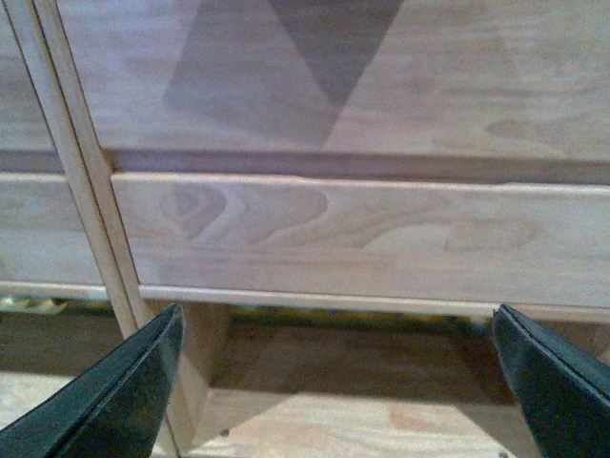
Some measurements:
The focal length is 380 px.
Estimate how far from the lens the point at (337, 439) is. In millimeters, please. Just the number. 602
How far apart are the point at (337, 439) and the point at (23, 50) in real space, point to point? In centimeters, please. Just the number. 62.5
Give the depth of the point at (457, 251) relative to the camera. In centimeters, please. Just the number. 36.1
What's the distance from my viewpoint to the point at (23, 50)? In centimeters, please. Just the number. 29.0
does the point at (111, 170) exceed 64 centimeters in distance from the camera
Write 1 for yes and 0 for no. 0
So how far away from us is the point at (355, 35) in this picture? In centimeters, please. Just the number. 26.4
